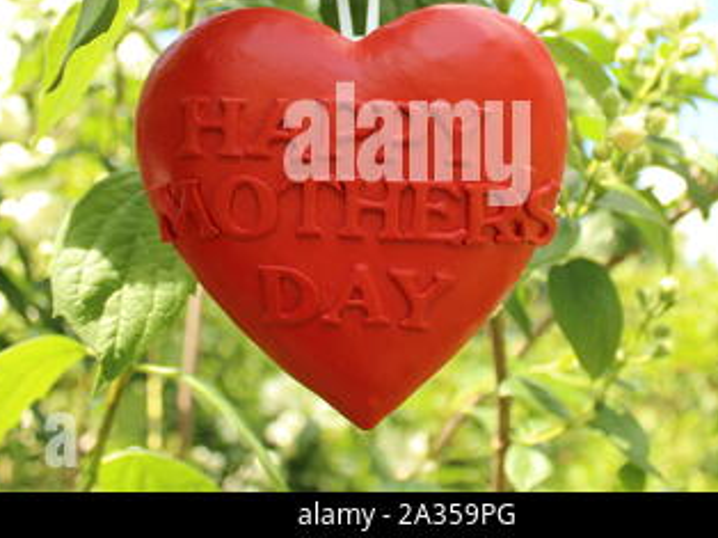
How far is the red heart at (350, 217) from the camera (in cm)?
38.6
